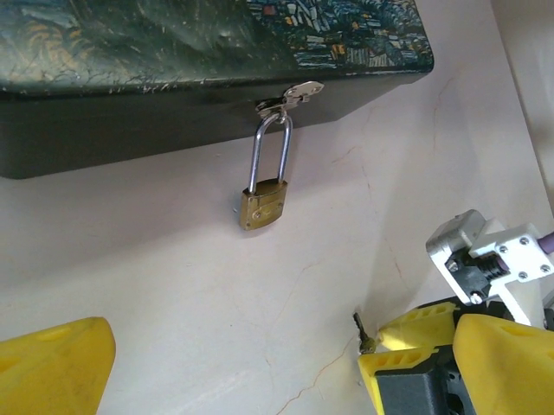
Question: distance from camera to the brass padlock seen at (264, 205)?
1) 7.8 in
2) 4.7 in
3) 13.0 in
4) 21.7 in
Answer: 1

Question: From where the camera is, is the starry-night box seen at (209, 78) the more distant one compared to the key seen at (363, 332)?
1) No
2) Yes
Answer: 1

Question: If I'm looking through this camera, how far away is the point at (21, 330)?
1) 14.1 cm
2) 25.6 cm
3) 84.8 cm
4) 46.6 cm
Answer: 1

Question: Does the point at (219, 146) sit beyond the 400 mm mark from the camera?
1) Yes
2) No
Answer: 2

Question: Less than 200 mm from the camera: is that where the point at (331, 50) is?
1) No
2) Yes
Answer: 2

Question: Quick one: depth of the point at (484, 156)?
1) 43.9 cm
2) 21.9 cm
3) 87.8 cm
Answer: 1

